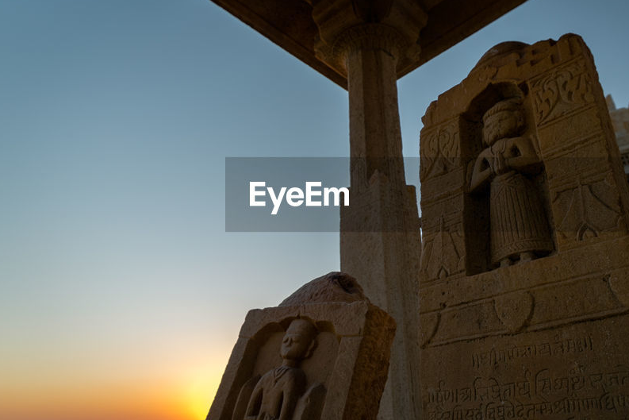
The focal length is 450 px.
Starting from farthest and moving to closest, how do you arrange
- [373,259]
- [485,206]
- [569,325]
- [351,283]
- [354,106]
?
[354,106] → [373,259] → [485,206] → [351,283] → [569,325]

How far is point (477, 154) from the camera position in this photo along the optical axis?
361cm

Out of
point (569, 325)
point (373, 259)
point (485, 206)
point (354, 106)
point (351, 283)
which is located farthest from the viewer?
point (354, 106)

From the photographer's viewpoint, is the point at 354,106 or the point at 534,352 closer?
the point at 534,352

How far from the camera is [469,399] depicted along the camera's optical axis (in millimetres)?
2626

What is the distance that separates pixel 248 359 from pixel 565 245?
2046 mm

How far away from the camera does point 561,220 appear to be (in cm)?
265

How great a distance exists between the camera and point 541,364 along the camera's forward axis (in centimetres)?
238

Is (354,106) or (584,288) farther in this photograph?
(354,106)

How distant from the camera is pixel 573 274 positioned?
7.98ft

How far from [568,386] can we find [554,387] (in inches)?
3.1

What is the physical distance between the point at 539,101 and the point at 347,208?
228 cm

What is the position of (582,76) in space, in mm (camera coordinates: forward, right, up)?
(2854, 1879, 932)

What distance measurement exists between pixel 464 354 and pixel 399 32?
13.8ft

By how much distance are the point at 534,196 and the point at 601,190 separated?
52cm

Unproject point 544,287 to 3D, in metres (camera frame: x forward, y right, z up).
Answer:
(2.54, 1.39, -0.47)

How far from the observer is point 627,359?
6.80ft

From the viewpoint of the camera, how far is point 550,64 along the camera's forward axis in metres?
3.09

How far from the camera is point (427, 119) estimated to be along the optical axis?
395 centimetres

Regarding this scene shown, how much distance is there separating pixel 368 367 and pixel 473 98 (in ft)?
8.20

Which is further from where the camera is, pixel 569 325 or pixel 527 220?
pixel 527 220

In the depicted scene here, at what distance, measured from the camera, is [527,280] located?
2632 millimetres

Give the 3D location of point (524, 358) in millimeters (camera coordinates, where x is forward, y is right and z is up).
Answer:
(2457, 1220, -858)
